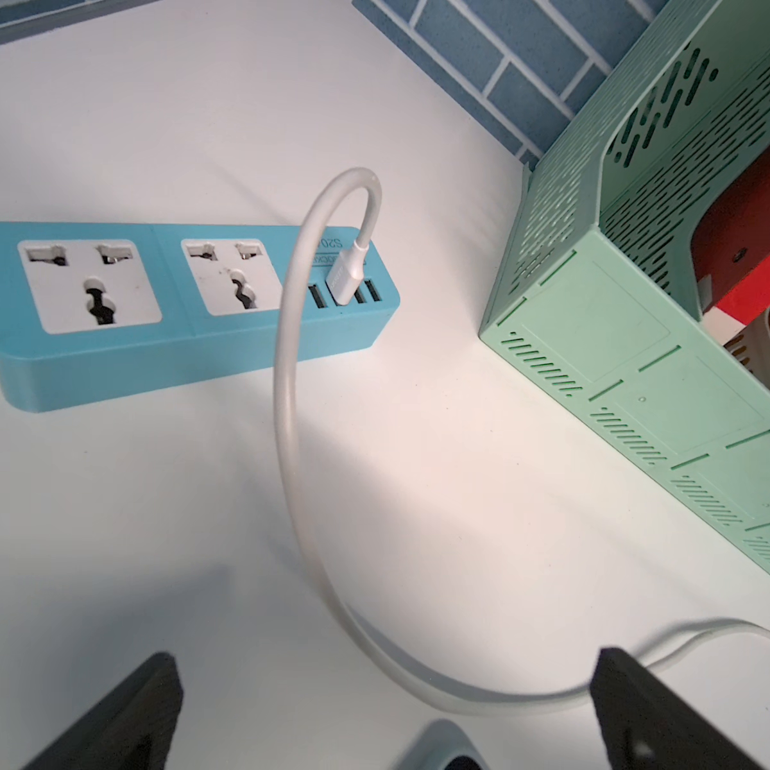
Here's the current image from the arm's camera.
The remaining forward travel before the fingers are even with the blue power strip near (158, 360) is 3.2 inches.
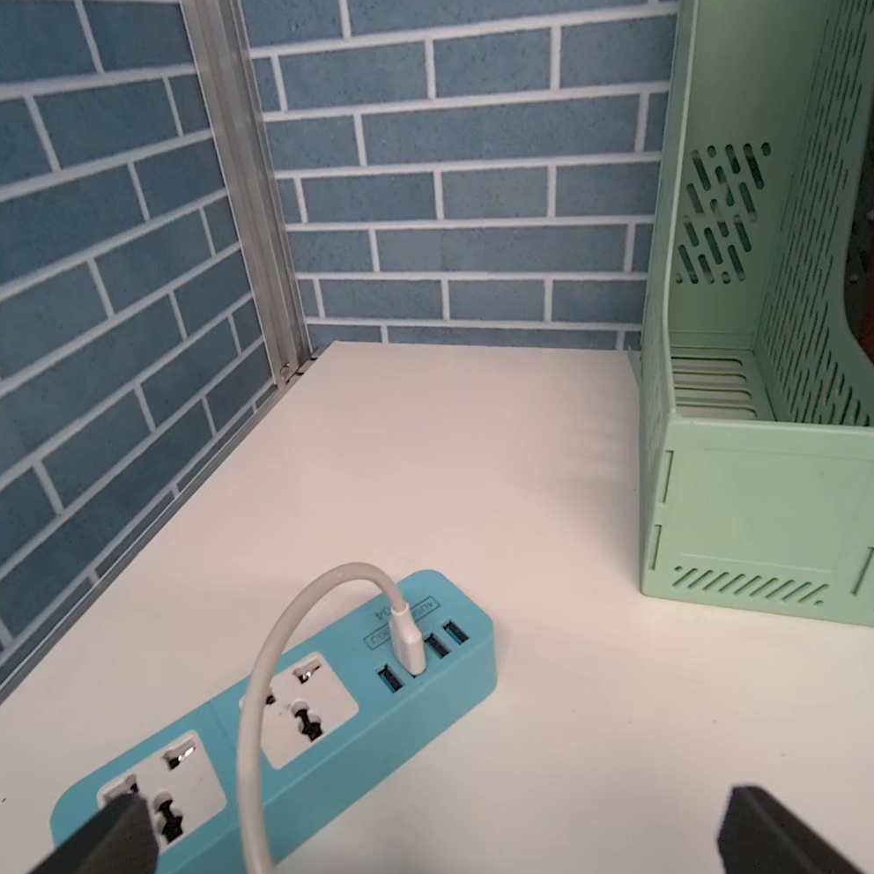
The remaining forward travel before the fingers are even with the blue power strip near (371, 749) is 3.2 inches.
